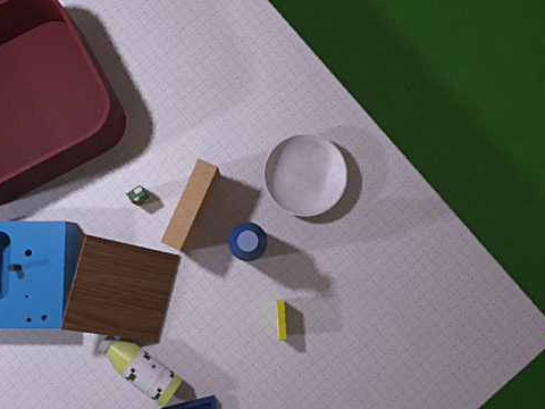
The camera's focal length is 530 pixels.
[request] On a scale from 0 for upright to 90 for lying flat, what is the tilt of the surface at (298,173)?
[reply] 90 deg
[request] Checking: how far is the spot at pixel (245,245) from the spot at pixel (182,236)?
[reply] 109 mm
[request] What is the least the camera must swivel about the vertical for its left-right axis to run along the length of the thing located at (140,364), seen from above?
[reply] 36 deg
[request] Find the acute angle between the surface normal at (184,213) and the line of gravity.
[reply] 0 deg
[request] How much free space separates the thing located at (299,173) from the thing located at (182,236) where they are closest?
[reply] 72 mm
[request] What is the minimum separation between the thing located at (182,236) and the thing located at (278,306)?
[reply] 172 mm
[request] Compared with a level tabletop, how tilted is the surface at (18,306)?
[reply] 0 deg
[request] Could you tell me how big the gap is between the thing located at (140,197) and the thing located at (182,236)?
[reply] 63 mm
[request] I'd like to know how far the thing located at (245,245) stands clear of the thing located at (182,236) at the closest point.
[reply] 59 mm
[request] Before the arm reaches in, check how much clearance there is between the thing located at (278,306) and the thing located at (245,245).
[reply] 78 mm
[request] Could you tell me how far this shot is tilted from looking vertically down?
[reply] 6 deg
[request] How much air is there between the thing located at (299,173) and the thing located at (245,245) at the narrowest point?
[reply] 48 mm
